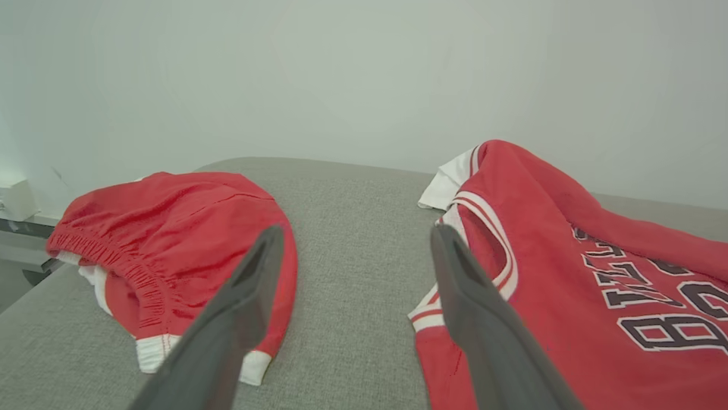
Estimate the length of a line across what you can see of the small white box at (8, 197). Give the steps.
True span ≈ 10.4 cm
Edges: (1, 177), (18, 220)
Apparent span = √((18 − 1)² + (220 − 177)²) = 46 px
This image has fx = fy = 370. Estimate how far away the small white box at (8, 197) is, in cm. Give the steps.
Depth = focal length × true span / apparent span = 370 × 10.4 / 46 = 83.7 cm
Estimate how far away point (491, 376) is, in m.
0.07
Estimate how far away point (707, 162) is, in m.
0.55
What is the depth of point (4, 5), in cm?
61.3
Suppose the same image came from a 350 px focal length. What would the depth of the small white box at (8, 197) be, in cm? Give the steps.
Depth = focal length × true span / apparent span = 350 × 10.4 / 46 = 79.1 cm
